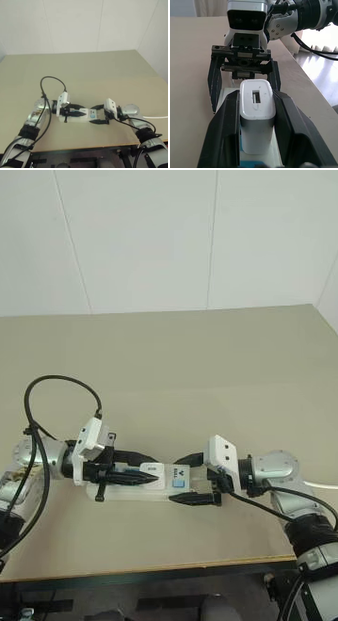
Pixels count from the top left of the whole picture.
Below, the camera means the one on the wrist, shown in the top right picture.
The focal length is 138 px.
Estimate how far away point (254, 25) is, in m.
0.167
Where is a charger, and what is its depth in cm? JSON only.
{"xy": [256, 120], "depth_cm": 8.0}
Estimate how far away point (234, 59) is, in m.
0.197
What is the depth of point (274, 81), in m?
0.161
